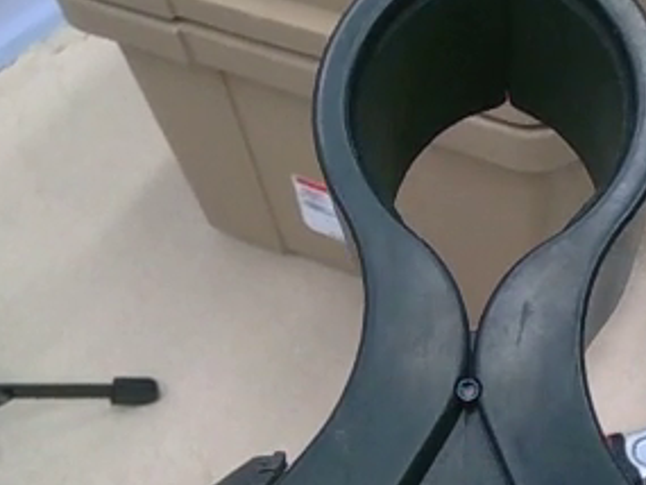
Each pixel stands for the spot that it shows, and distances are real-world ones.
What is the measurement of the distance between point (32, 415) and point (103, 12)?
204 millimetres

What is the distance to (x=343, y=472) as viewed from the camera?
103 mm

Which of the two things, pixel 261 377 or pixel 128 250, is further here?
pixel 128 250

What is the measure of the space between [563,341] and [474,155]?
0.844 feet

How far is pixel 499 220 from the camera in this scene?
40.1 cm

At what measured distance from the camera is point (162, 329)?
526 millimetres

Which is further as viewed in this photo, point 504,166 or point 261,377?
point 261,377

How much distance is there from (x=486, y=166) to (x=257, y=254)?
20.1cm

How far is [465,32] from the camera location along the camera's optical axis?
137 millimetres

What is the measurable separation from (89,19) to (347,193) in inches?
13.06

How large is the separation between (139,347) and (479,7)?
411 mm

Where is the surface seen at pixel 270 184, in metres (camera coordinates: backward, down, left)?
(-0.485, -0.027, 0.022)

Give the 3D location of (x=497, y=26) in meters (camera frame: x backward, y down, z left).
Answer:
(-0.137, -0.030, -0.025)

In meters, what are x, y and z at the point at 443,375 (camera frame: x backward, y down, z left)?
(-0.105, 0.014, -0.013)

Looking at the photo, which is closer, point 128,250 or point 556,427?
point 556,427

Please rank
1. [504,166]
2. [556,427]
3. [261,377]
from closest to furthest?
[556,427] < [504,166] < [261,377]

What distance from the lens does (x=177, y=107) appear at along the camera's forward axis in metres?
0.469

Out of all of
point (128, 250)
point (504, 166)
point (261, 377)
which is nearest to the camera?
point (504, 166)

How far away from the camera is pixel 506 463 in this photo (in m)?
0.100

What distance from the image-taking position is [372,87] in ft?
0.426

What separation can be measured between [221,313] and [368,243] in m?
0.418

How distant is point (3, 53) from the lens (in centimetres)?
69.5

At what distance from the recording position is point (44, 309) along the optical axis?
1.794 ft
